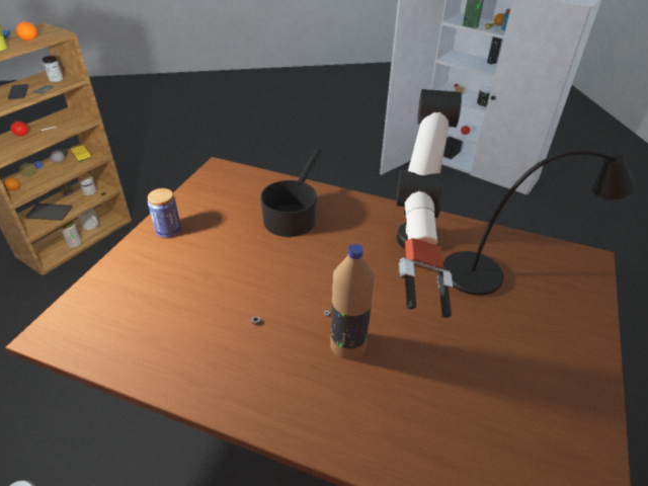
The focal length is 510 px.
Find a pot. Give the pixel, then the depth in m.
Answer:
(289, 201), 1.645 m

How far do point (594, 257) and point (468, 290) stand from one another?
1.446ft

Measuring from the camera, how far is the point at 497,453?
102.8cm

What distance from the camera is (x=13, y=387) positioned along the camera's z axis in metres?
2.119

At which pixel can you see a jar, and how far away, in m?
(164, 213), 1.456 m

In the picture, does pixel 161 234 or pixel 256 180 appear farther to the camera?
pixel 256 180

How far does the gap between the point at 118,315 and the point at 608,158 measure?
125.6 centimetres

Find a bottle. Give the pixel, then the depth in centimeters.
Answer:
(351, 305), 107.4 centimeters

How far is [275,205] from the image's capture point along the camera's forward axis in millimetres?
1634

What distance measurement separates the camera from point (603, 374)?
117.6 centimetres

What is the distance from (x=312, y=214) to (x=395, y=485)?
2.621ft

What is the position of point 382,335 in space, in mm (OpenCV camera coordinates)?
(144, 230, 1252)

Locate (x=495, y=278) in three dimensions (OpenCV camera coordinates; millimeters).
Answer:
(472, 99, 1385)

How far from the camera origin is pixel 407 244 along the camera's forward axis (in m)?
1.121

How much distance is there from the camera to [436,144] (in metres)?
1.201

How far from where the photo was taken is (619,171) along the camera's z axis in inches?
46.83

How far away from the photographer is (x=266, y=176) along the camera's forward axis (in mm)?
1779

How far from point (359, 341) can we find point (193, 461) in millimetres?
1095

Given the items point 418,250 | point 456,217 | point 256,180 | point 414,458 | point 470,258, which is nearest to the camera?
point 414,458

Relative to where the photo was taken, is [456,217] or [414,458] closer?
[414,458]
